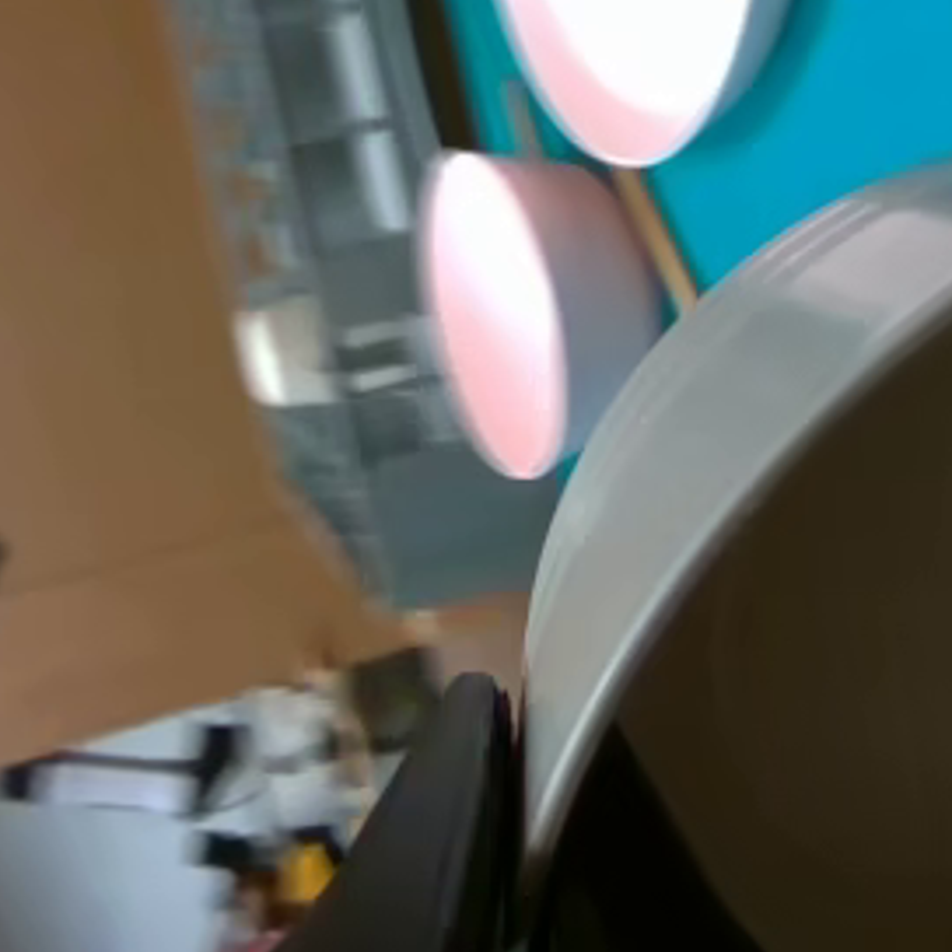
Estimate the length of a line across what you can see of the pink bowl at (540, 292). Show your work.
Physical size ~ 10.7 cm
Edge pixels: (539, 162), (539, 474)
Size in pixels = 474 - 162 = 312 px
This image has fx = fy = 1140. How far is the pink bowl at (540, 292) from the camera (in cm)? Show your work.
Depth = focal length * physical size / size in pixels = 1140 * 10.7 / 312 = 39.1 cm
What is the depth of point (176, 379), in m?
1.001
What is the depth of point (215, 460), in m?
1.011
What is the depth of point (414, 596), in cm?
50.2
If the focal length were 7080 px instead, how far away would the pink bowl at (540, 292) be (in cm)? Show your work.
Depth = focal length * physical size / size in pixels = 7080 * 10.7 / 312 = 242.8 cm
